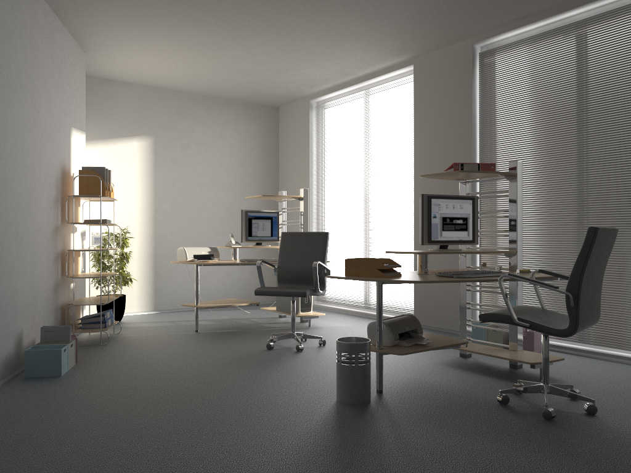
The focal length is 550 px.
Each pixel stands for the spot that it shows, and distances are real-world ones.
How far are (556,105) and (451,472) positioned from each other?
12.0 feet

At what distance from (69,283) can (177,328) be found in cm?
122

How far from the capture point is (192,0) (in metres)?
4.60

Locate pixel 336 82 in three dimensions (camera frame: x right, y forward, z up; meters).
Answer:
(0.27, 7.06, 1.99)

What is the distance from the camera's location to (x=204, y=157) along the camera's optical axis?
301 inches

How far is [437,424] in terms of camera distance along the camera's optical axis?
2897 millimetres

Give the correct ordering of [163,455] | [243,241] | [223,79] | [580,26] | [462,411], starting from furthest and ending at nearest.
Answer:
[223,79] > [243,241] > [580,26] > [462,411] > [163,455]

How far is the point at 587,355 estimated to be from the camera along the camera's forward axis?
4507 millimetres

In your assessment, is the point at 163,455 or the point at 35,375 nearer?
the point at 163,455

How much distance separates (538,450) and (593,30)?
11.9ft

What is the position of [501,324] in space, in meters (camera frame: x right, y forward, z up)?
(1.44, 4.24, -0.69)

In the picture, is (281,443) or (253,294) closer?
(281,443)

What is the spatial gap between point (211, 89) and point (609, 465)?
6.41m

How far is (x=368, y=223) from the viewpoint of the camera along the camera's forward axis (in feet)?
22.3

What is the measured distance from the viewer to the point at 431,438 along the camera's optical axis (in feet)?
8.81

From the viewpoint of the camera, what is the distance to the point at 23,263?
4108 millimetres

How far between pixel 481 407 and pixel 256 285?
5.29 metres

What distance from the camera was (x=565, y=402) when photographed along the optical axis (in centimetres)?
327

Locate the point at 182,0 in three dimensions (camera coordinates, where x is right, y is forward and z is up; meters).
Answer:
(-1.13, 4.61, 1.99)

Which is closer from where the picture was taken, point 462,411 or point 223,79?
point 462,411

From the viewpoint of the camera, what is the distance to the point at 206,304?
580cm

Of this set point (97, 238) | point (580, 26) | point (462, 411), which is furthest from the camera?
point (97, 238)

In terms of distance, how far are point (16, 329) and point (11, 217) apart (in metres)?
0.82
